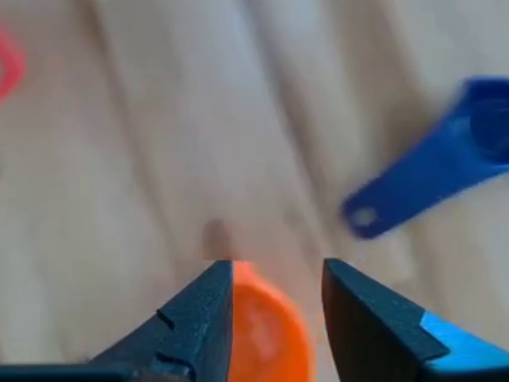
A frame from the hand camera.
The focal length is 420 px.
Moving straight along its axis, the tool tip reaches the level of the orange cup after 9 centimeters.
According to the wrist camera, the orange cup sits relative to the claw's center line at 10 centimeters down.
